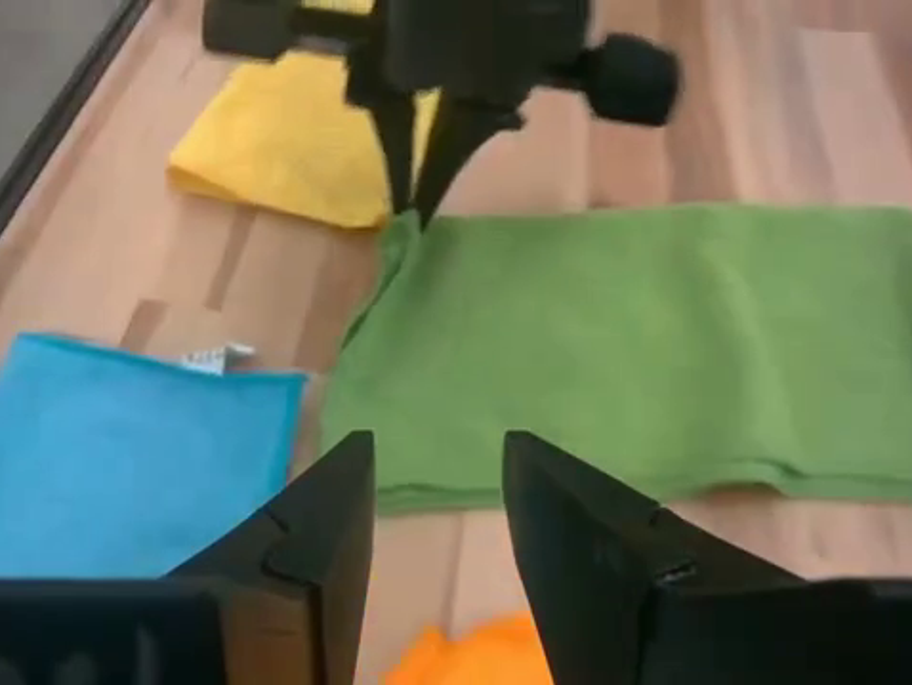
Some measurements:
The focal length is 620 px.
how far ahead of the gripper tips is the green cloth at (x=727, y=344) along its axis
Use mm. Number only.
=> 167
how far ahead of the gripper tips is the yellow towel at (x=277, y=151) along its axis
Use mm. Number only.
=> 275
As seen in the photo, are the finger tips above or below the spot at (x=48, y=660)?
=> above
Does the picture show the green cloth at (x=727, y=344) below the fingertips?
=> no
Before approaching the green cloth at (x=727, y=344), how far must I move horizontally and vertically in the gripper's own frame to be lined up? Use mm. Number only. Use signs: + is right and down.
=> [+149, +42]
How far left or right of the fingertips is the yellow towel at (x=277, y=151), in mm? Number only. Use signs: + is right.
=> -68
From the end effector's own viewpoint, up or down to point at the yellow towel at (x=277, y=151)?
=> up
